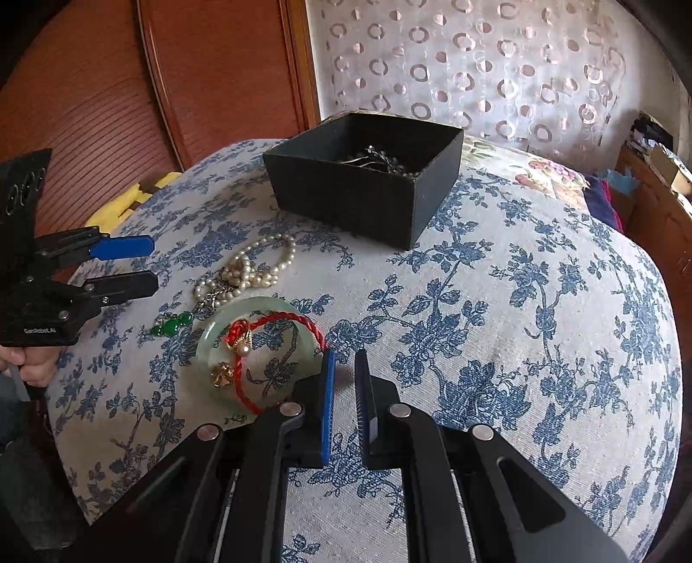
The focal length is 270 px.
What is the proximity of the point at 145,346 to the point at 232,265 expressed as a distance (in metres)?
0.092

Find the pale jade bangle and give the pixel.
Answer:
(216, 338)

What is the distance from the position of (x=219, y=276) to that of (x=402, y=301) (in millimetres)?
133

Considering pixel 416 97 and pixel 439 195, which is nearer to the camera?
pixel 439 195

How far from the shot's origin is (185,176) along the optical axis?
34.3 cm

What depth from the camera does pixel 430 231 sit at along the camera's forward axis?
0.629 ft

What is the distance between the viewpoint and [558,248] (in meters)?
0.168

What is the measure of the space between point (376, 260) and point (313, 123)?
1556 millimetres

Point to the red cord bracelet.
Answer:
(313,328)

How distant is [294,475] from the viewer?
10.0 cm

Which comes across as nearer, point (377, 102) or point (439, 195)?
point (439, 195)

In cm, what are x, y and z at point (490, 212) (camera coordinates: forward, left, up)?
(20.2, -12.8, 7.0)

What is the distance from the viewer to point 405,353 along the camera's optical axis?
0.134 metres

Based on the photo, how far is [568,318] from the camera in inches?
5.11

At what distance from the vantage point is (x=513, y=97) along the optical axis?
1180 mm

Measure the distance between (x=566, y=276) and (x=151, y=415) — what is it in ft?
0.995

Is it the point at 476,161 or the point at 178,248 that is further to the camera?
the point at 476,161

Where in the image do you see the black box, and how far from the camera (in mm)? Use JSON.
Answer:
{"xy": [346, 204], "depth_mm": 177}

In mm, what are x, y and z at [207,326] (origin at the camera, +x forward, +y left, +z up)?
(153, 87, -22)

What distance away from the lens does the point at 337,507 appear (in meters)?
0.089
